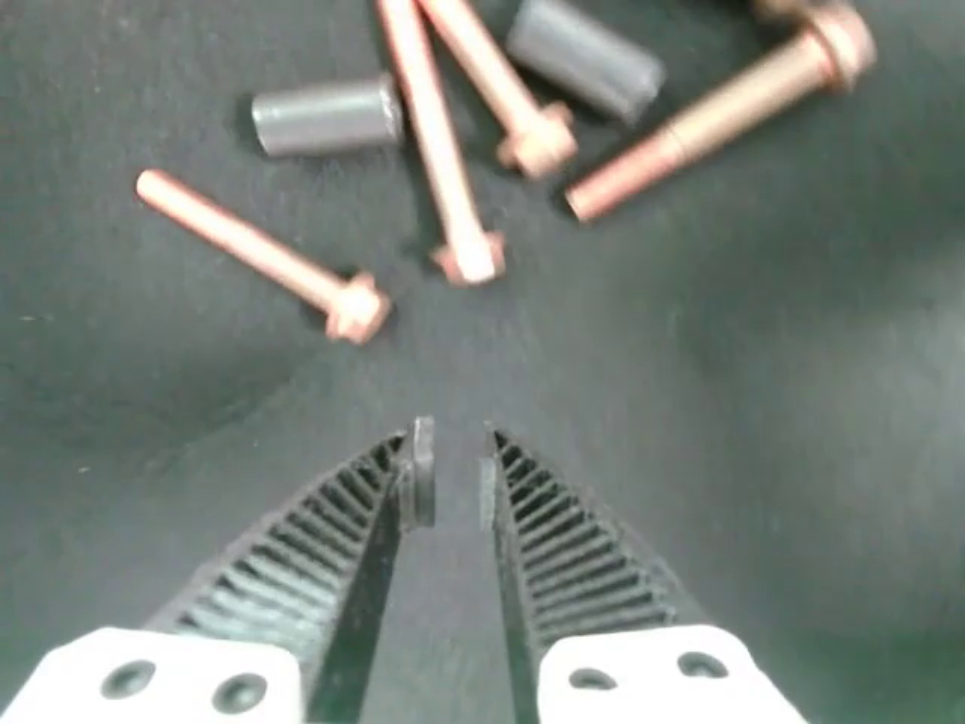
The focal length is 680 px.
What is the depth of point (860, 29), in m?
0.15
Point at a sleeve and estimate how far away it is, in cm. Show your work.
Position in the image: (324, 115)
Edges: (256, 131), (400, 107)
Apparent span = sqrt((400 - 256)^2 + (131 - 107)^2) = 146 px
True span ≈ 3.6 cm
Distance = focal length * true span / apparent span = 680 * 3.6 / 146 = 16.8 cm
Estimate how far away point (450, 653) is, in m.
0.21
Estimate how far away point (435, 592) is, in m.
0.20
